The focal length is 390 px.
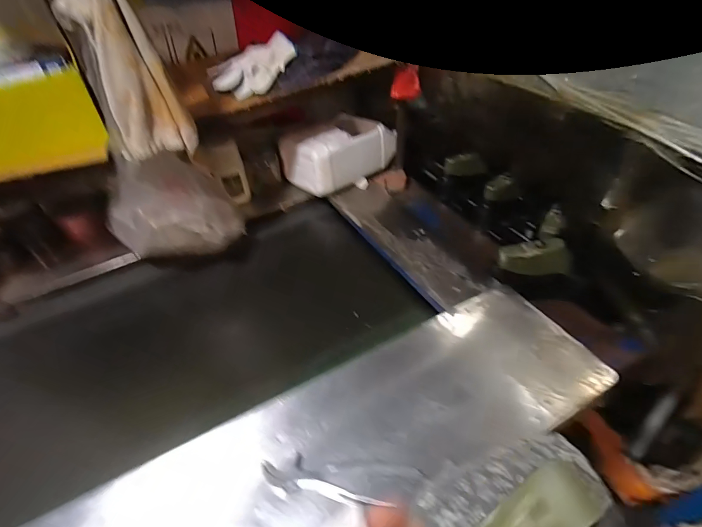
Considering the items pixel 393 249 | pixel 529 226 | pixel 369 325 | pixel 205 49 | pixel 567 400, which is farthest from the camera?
pixel 529 226

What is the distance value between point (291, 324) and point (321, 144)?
434mm

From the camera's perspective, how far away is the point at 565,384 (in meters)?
0.557

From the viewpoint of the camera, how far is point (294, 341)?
0.703 metres

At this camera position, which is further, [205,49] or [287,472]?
[205,49]

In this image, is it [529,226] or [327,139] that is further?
[529,226]

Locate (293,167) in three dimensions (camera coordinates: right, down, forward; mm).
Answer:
(-150, -249, 1016)

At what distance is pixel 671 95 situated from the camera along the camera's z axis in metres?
0.480

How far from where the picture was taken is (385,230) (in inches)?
34.22

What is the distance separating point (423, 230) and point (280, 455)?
54.0 cm

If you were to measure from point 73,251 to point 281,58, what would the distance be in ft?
2.054

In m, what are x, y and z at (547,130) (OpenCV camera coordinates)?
(0.355, -0.241, 0.708)

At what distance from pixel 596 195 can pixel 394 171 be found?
51.2 centimetres

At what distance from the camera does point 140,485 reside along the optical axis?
472mm

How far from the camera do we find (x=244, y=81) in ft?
2.577

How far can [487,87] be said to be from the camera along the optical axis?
2.444 feet

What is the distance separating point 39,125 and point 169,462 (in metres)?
0.836

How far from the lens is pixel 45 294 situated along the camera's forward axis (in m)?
0.782

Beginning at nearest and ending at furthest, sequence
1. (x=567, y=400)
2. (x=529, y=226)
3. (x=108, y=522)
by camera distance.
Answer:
(x=108, y=522) < (x=567, y=400) < (x=529, y=226)

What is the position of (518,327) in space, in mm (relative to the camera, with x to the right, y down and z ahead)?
(264, 101, 618)

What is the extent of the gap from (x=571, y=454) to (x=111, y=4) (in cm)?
80.4

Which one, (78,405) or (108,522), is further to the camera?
(78,405)

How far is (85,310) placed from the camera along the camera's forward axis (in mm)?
882
